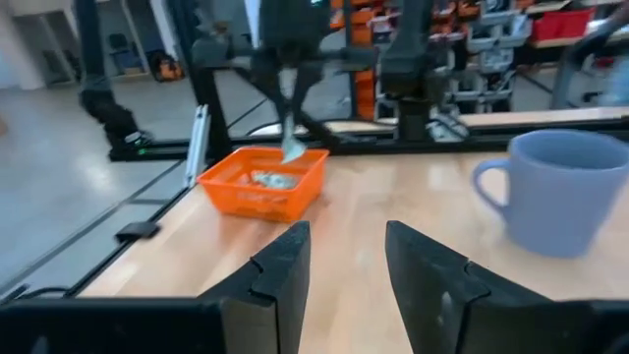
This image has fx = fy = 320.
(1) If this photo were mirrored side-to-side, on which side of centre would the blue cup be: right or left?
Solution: left
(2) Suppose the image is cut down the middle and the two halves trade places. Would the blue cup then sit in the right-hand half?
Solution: no
